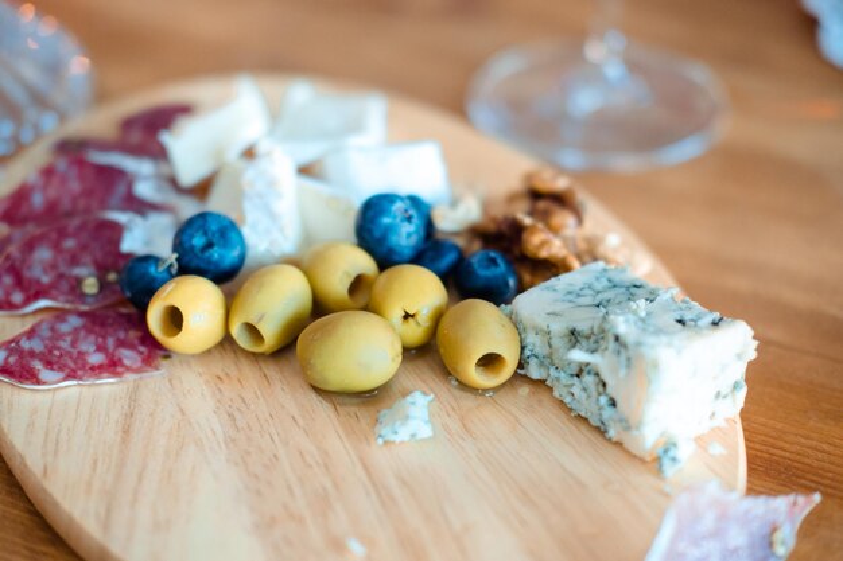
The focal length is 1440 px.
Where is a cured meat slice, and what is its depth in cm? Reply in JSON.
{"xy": [131, 133], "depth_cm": 39.1}
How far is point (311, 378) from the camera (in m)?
0.30
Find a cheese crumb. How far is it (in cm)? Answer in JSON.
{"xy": [406, 420], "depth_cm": 29.9}
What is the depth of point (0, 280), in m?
0.33
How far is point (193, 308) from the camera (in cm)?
31.0
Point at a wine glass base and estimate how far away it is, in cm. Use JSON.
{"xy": [598, 105], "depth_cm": 44.0}
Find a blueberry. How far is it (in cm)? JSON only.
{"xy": [210, 246], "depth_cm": 32.2}
